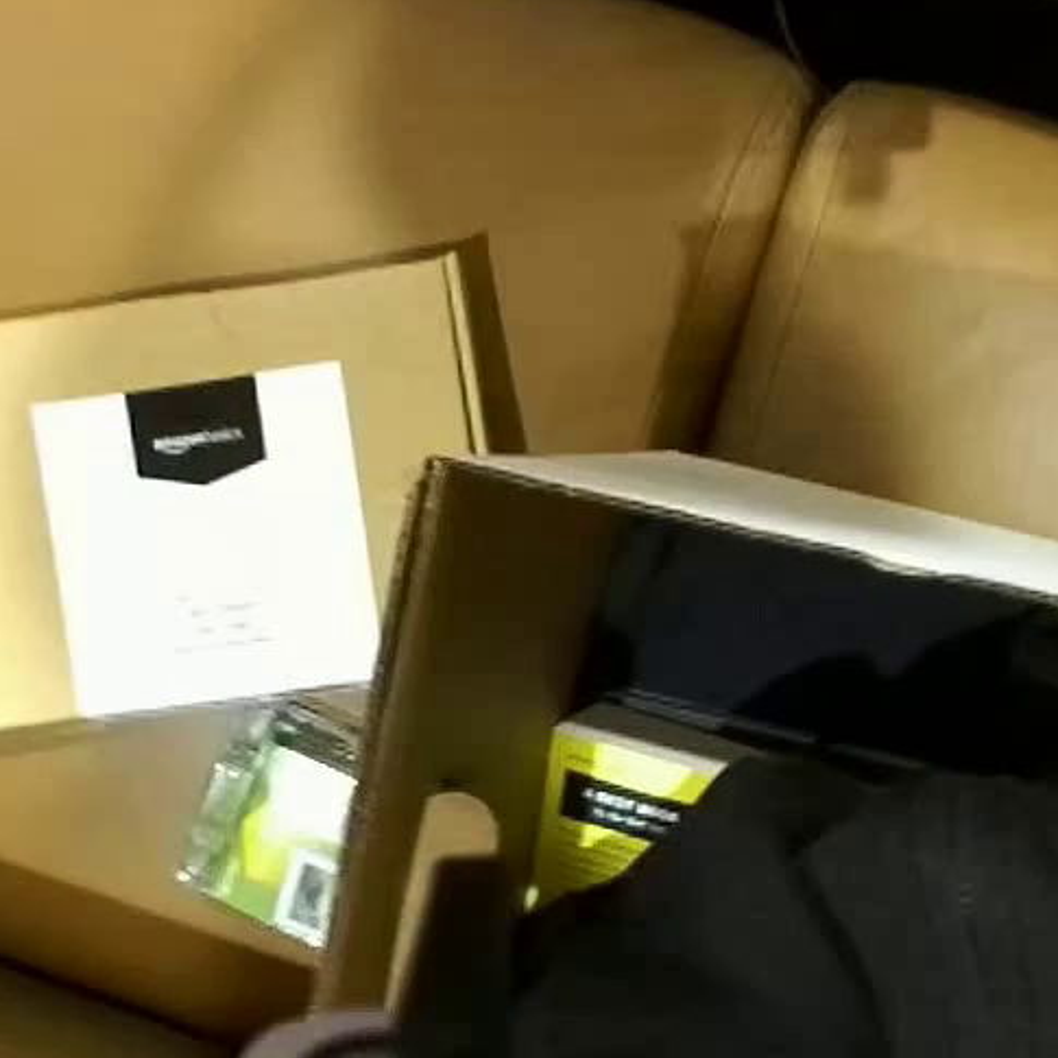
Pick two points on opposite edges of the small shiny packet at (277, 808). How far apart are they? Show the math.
Real size ≈ 9.8 cm
Endpoints: (250, 919), (305, 699)
Size in the image = sqrt((305 - 250)^2 + (919 - 699)^2) = 227 px
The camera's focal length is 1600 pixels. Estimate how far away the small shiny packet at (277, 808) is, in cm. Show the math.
Distance from the camera = focal length * real size / size in the image = 1600 * 9.8 / 227 = 69.1 cm
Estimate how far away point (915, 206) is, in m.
0.650
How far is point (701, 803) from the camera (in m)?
0.534
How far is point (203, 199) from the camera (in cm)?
71.8
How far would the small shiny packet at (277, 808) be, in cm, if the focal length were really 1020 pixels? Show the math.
Distance from the camera = focal length * real size / size in the image = 1020 * 9.8 / 227 = 44.0 cm
